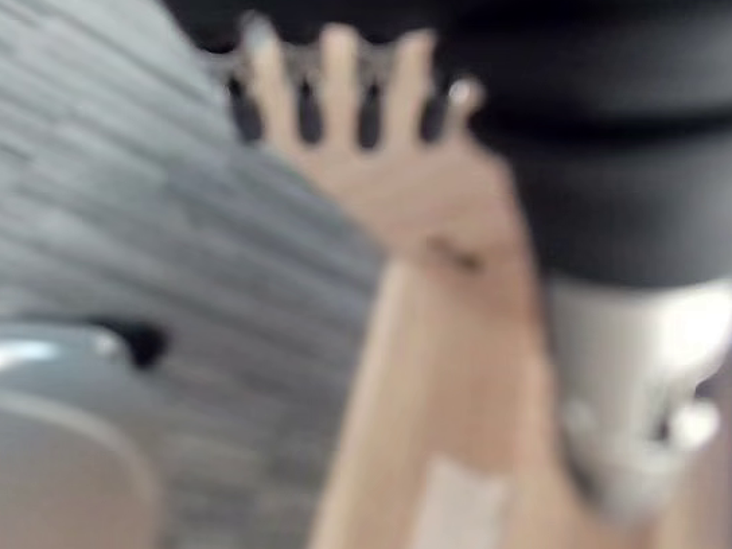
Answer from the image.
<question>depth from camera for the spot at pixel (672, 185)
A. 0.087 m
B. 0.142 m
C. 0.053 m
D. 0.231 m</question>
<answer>A.</answer>
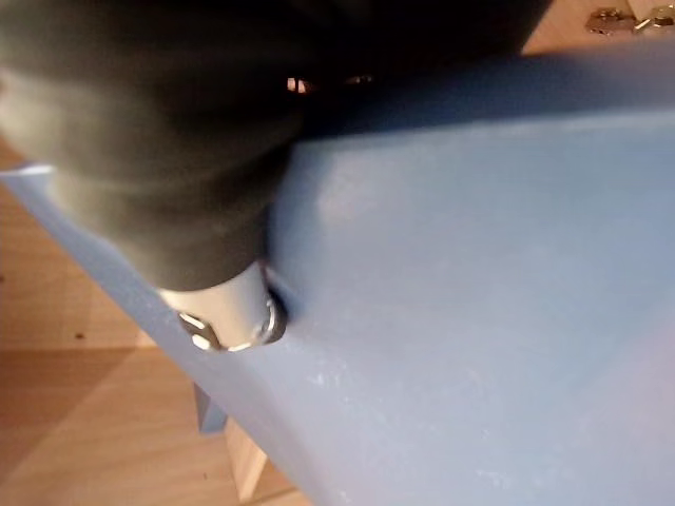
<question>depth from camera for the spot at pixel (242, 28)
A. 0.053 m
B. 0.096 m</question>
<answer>A.</answer>
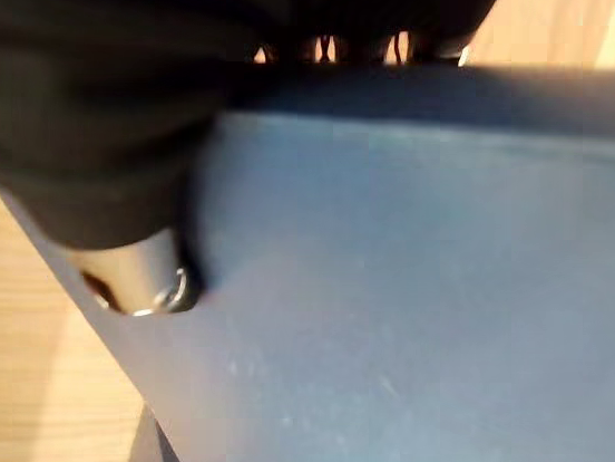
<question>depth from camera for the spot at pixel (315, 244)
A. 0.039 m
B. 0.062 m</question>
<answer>B.</answer>
